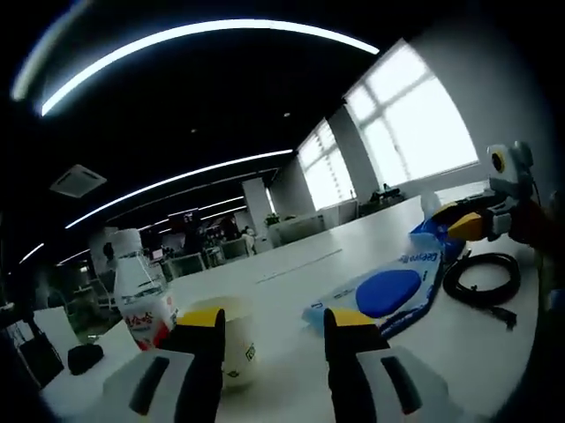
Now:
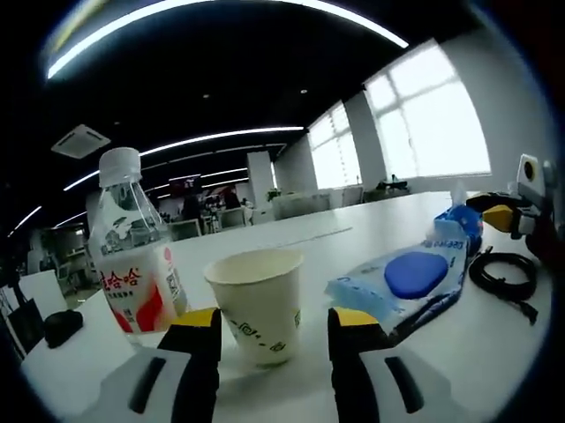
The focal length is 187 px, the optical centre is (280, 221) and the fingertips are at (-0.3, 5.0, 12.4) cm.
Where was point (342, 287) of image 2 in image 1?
[315, 313]
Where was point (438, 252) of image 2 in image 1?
[411, 267]
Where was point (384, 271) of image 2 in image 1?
[356, 294]
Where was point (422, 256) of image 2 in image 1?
[394, 274]
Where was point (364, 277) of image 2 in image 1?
[336, 301]
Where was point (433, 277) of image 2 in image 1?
[401, 293]
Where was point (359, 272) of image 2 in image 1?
[332, 297]
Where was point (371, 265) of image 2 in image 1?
[345, 288]
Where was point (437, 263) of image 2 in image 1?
[408, 279]
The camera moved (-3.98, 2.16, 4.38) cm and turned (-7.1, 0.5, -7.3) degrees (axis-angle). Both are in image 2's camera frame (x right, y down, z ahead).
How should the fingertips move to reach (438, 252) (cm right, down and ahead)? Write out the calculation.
In image 1: (411, 267)
Lens distortion: too large to triangulate
Depth ≈ 20.8 cm
Right of the camera ≈ 24.3 cm
Down from the camera ≈ 4.8 cm
From the fingertips = (right, down, depth) − fingertips = (24.3, 4.8, 20.8) − (-0.3, 5.0, 12.4) = (24.6, -0.2, 8.4) cm
Between the fingers? no
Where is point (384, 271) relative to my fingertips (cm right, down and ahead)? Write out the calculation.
In image 1: (356, 294)
Lens distortion: too large to triangulate
Depth ≈ 21.1 cm
Right of the camera ≈ 13.6 cm
Down from the camera ≈ 6.6 cm
From the fingertips = (right, down, depth) − fingertips = (13.6, 6.6, 21.1) − (-0.3, 5.0, 12.4) = (13.9, 1.6, 8.7) cm
Between the fingers? no
